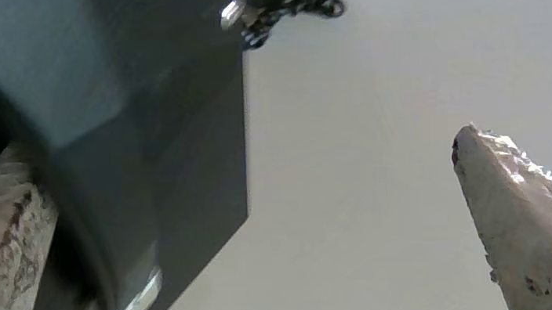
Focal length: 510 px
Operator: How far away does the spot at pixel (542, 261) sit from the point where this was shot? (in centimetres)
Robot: 9.1 centimetres
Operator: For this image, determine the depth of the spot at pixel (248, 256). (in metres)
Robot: 0.411 metres
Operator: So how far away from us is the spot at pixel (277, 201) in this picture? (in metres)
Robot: 0.409 metres
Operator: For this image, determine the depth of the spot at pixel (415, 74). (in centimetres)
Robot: 37.9 centimetres
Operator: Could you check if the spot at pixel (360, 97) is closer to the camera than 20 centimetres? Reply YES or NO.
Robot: NO
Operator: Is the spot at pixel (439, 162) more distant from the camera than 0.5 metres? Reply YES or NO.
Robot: NO
